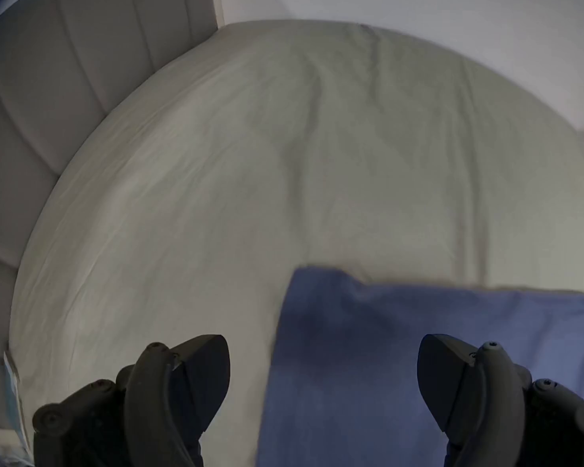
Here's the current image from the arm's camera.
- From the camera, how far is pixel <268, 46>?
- 33.9 centimeters
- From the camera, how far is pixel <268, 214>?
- 16.8 centimeters
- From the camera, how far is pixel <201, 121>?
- 23.2 centimeters
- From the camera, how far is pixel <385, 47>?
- 33.6 centimeters
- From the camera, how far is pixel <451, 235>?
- 14.9 centimeters
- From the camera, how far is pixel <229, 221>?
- 16.9 centimeters
